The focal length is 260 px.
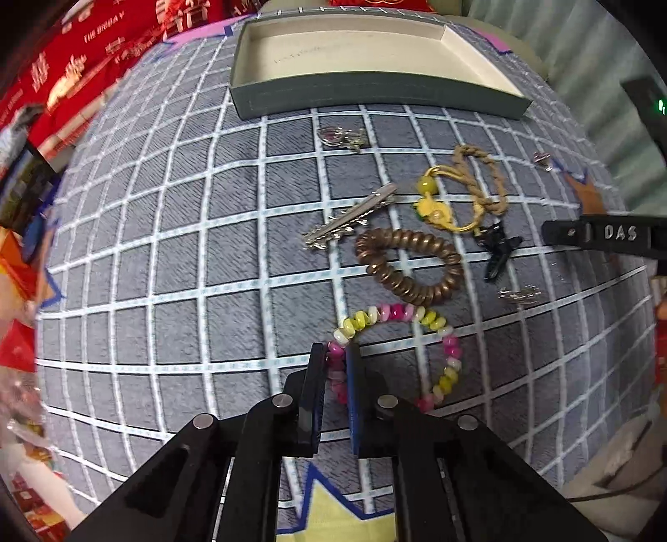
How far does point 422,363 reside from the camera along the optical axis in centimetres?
13.6

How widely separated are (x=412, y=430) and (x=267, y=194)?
156mm

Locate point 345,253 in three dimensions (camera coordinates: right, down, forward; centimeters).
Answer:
(0.5, -1.9, 15.2)

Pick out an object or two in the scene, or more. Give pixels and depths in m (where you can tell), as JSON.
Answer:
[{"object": "desk", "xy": [167, 259], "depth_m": 0.148}, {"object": "box", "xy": [374, 90]}, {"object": "coil hair tie", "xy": [407, 267]}, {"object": "braided cord", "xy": [487, 178]}, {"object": "hair clip", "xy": [349, 217], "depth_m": 0.151}, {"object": "bead bracelet", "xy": [416, 316]}]

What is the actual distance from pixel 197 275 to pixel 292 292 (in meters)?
0.064

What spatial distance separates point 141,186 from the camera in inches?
6.34

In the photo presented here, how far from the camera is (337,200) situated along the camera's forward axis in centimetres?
15.9

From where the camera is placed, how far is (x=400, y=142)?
0.175 m

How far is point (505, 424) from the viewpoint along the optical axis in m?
0.128

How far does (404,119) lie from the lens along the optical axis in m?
0.181

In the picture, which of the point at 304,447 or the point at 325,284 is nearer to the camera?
the point at 304,447

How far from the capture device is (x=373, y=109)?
18.2cm

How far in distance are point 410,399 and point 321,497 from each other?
0.082m

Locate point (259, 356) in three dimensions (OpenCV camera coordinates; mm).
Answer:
(-43, 40, 137)

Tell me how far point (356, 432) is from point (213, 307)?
0.372 ft

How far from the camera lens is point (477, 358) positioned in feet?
0.455

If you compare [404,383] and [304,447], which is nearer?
[304,447]

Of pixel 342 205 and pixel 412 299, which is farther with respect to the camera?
pixel 342 205
